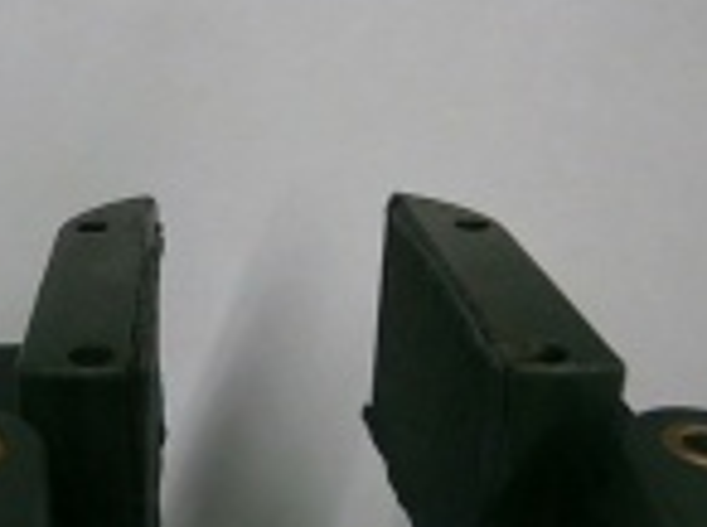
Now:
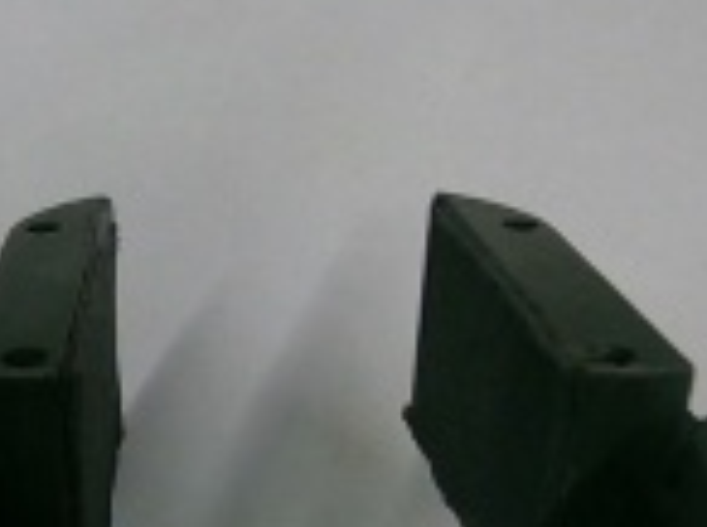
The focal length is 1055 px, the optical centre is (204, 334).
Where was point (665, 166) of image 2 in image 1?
[392, 173]
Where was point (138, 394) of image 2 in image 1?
out of view
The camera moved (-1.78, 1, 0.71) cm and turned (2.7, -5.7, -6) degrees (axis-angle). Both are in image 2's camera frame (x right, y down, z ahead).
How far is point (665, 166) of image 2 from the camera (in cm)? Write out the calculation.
Match in image 1: (392, 173)
Lens distortion: small
Corrected for the turn = (392, 173) rotated by (-2.7, 5.7, 6) degrees = (515, 247)
Disparity in x = 515 - 665 = -150 px
Pixels from centre = 515 - 204 = 311 px
Depth = (focal length × move right - pixels from centre × move ahead) / disparity = (1055 × (-1.78) - 311 × 0.71) / (-150) = (-1877.9 - 220.81) / (-150) = -2098.71 / (-150) = 14.0 cm
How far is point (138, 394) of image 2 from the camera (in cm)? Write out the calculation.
Match in image 1: out of view, so can't triangulate
Depth ≈ 11.7 cm
